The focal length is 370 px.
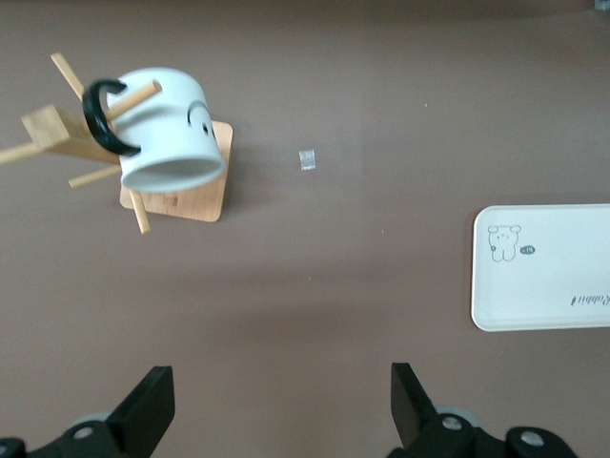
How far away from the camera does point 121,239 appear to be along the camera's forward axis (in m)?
0.60

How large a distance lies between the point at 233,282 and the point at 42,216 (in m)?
0.32

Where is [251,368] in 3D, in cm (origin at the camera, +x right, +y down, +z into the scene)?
(-9.8, 23.3, 63.3)

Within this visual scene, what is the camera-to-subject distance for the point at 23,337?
1.989ft

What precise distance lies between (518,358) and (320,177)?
0.48m

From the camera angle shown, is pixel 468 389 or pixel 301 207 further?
pixel 468 389

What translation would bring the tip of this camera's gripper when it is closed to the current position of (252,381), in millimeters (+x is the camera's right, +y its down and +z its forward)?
(-86, 193, 471)

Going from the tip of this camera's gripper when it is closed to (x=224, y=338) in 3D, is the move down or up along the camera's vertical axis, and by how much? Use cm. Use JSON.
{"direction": "down", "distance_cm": 11.6}

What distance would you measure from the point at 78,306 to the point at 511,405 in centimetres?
77.6

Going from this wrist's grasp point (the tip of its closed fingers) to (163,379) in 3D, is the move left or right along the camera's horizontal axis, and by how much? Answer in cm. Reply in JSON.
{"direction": "left", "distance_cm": 4.5}

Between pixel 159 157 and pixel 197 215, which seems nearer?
pixel 159 157

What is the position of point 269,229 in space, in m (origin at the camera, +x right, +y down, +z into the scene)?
(-0.064, -0.006, 0.613)

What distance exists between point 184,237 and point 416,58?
0.48m

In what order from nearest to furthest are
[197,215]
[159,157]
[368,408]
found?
[159,157] → [197,215] → [368,408]

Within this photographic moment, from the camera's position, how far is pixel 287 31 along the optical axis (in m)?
0.59

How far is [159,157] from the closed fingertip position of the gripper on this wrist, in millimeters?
220

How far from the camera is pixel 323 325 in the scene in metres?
0.63

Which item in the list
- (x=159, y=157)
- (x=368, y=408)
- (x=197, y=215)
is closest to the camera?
(x=159, y=157)

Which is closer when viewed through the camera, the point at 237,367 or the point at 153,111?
the point at 153,111

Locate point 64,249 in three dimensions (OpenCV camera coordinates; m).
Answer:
(-0.398, 0.027, 0.597)

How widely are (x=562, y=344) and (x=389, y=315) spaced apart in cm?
32.7

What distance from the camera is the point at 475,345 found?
0.65m

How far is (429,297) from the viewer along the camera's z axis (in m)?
0.64

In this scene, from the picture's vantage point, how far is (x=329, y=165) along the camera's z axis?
60.9cm

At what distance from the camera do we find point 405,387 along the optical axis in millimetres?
127

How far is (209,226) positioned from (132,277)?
0.499 feet

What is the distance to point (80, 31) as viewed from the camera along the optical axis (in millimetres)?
568
